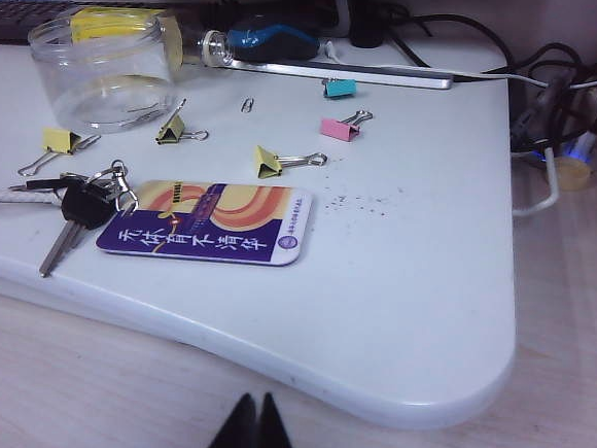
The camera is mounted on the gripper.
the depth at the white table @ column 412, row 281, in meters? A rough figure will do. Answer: Around 0.23 m.
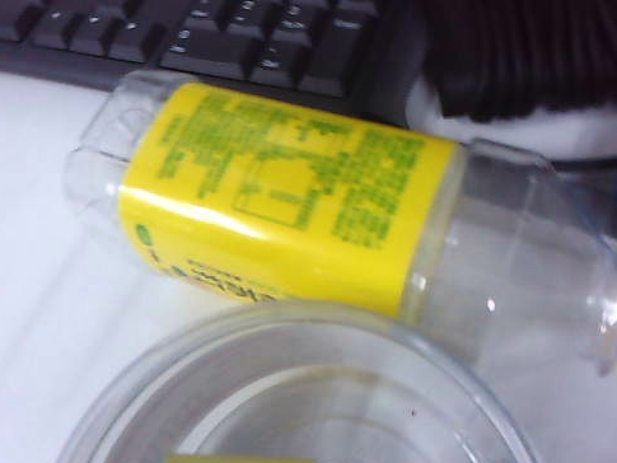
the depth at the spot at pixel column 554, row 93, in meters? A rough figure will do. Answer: Around 0.20 m.
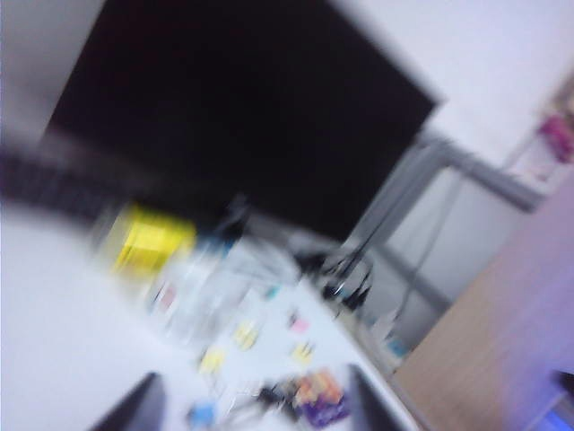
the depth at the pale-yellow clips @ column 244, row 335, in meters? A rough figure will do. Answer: Around 0.52 m.
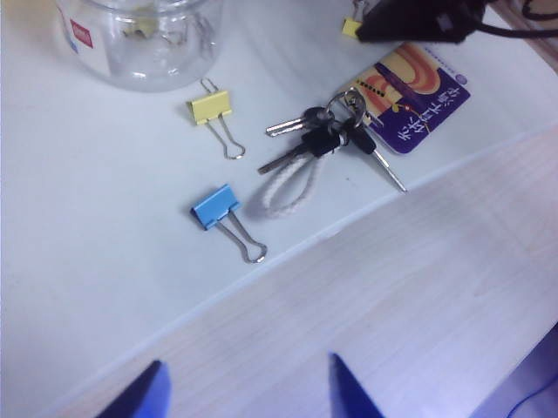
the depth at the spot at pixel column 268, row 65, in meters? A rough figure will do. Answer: Around 0.29 m.
